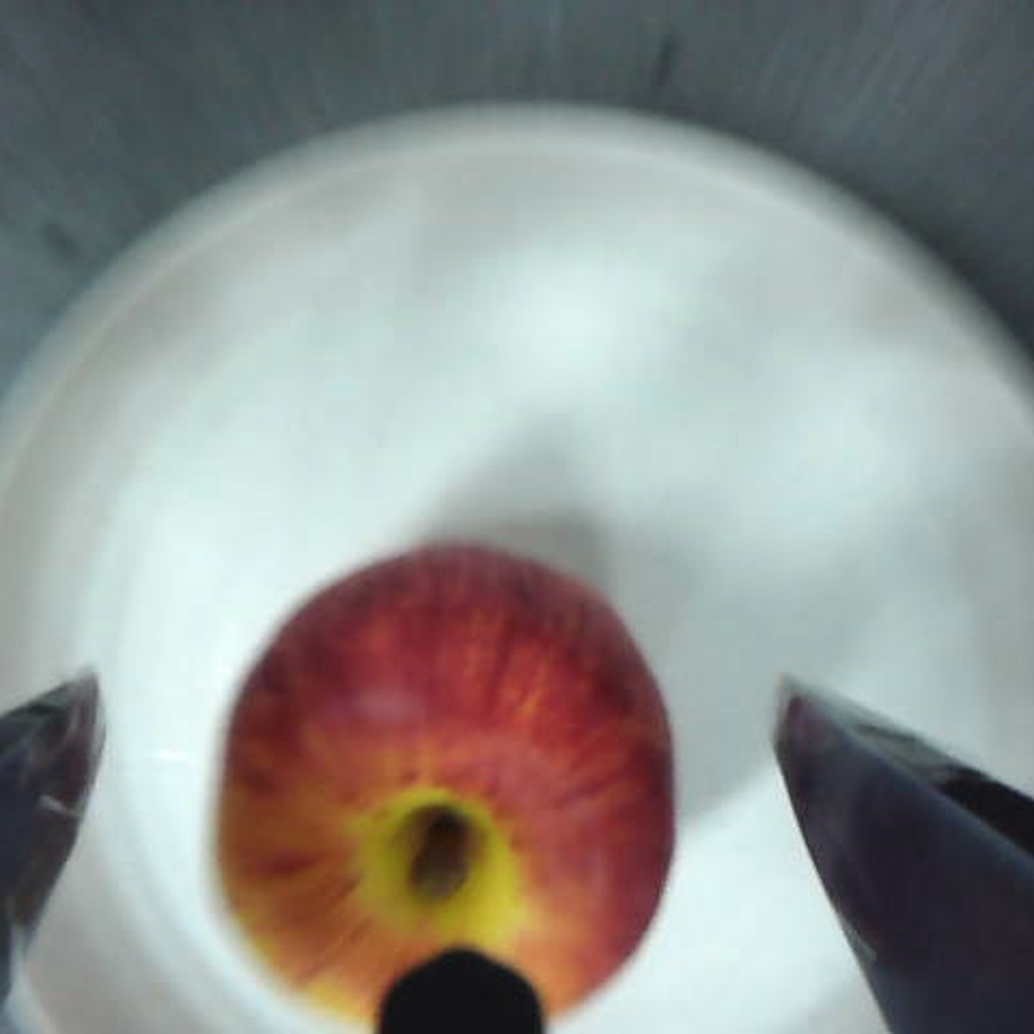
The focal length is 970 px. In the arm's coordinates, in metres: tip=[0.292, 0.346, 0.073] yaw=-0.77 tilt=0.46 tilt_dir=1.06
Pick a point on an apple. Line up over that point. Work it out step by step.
Apple: pixel (446, 806)
Spot straight below the gripper: (444, 701)
Error right in the picture ≈ 0.002 m
Error up in the picture ≈ -0.012 m
Picture right, in the arm's axes = (cos(yaw), sin(yaw)) = (cos(-0.77), sin(-0.77)) = (0.718, -0.696)
Picture up, in the arm's axes = (-sin(yaw), cos(yaw)) = (0.696, 0.718)
Move = error right · picture right + error up · picture up = 0.002 · (0.718, -0.696) + (-0.012) · (0.696, 0.718) = (-0.007, -0.010) m
Target = tip + move = (0.292, 0.346) + (-0.007, -0.010) = (0.285, 0.336) m
Length of the move = √((-0.007)² + (-0.010)²) = 0.012 m
Lined up already (within 0.02 m)? 0.012 < 0.02, so yes
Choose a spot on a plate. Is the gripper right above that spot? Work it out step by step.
Plate: pixel (602, 386)
Spot straight below the gripper: (444, 701)
Error right in the picture ≈ 0.023 m
Error up in the picture ≈ 0.052 m
Picture right, in the arm's axes = (cos(yaw), sin(yaw)) = (cos(-0.77), sin(-0.77)) = (0.718, -0.696)
Picture up, in the arm's axes = (-sin(yaw), cos(yaw)) = (0.696, 0.718)
Move = error right · picture right + error up · picture up = 0.023 · (0.718, -0.696) + 0.052 · (0.696, 0.718) = (0.053, 0.021) m
Target = tip + move = (0.292, 0.346) + (0.053, 0.021) = (0.345, 0.367) m
Length of the move = √(0.053² + 0.021²) = 0.057 m
Lined up (within 0.02 m)? 0.057 ≥ 0.02, so no
